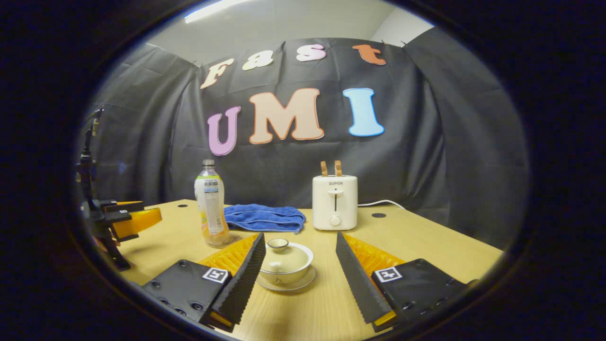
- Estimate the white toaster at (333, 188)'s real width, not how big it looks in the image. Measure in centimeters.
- 12.9 centimeters
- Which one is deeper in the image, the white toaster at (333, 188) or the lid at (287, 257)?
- The white toaster
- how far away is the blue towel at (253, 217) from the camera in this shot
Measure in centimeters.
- 45.4 centimeters
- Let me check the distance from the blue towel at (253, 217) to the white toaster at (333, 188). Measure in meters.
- 0.273 meters
